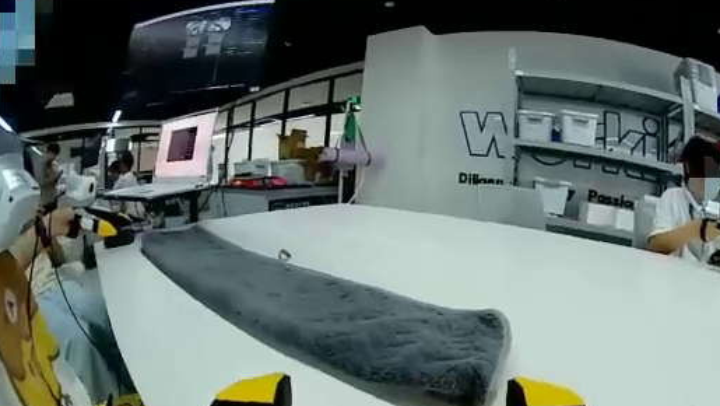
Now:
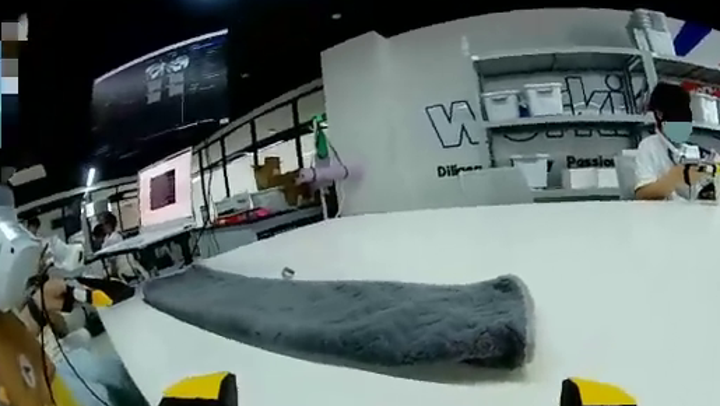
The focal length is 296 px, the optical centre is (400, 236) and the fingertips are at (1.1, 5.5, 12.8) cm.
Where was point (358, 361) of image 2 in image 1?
[330, 366]
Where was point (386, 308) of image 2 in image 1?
[368, 318]
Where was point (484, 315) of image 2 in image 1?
[460, 348]
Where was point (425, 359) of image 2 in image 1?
[392, 380]
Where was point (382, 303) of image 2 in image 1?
[367, 311]
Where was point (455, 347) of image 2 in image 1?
[419, 378]
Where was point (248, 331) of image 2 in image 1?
[231, 308]
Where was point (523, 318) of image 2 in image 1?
[494, 362]
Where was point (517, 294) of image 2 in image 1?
[499, 333]
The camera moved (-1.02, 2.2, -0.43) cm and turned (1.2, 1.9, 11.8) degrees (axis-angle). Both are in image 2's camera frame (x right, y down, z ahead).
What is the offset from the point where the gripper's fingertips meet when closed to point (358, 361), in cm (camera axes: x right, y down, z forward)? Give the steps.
In image 1: (330, 366)
Lens distortion: too large to triangulate
Estimated depth: about 23.5 cm
Right of the camera: about -3.6 cm
Down from the camera: about 10.7 cm
From the fingertips = (right, down, depth) - fingertips = (-3.6, 10.7, 23.5) - (1.1, 5.5, 12.8) = (-4.7, 5.2, 10.7) cm
Between the fingers? no
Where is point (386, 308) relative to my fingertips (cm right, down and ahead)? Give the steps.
In image 1: (368, 318)
Lens distortion: small
Without the rotation = (368, 318) rotated by (-1.2, -1.9, -11.8) degrees = (376, 331)
Shift in y = 331 - 308 = 23 px
Pixels from centre = 331 - 236 = 95 px
Depth = (focal length * move down - pixels from centre * move ahead) / shift = (296 * 2.2 - 95 * (-0.43)) / 23 = (651.2 - (-40.85)) / 23 = 692.05 / 23 = 30.1 cm
Right of the camera: about -1.4 cm
Down from the camera: about 7.5 cm
From the fingertips = (right, down, depth) - fingertips = (-1.4, 7.5, 30.1) - (1.1, 5.5, 12.8) = (-2.5, 2.0, 17.3) cm
Between the fingers? no
